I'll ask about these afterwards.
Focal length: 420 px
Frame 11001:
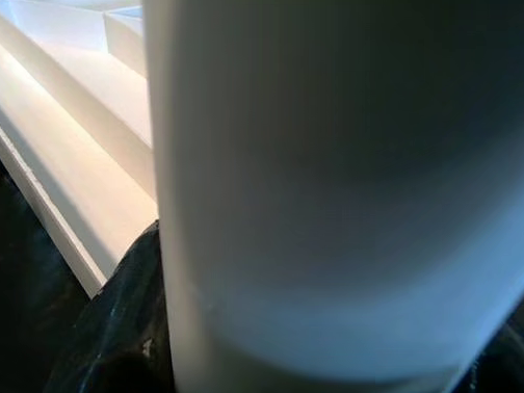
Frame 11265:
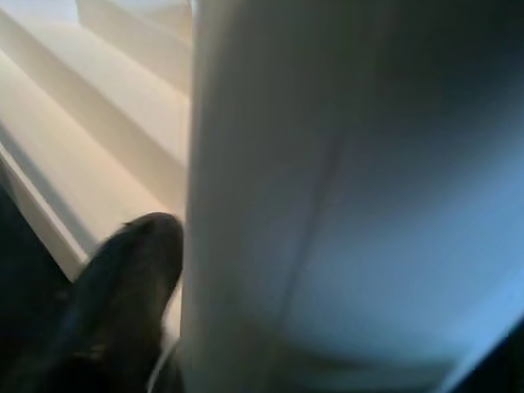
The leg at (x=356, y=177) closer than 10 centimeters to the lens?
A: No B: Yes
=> B
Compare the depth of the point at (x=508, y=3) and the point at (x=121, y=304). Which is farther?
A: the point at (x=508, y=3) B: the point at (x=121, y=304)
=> B
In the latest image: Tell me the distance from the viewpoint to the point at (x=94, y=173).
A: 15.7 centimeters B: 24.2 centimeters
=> A
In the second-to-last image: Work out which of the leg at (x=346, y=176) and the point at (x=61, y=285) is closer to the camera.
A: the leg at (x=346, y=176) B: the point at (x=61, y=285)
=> A
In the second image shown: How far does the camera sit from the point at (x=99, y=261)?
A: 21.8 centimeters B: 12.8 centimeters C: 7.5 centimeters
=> C
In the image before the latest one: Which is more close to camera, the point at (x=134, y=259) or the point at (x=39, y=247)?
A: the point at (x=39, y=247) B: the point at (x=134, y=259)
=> B
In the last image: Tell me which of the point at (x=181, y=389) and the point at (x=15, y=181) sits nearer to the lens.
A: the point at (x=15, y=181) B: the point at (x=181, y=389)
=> B
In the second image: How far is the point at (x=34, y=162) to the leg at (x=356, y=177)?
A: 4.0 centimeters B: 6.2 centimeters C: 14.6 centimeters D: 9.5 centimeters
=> C
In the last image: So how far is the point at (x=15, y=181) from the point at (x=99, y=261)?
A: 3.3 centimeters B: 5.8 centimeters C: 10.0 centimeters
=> C
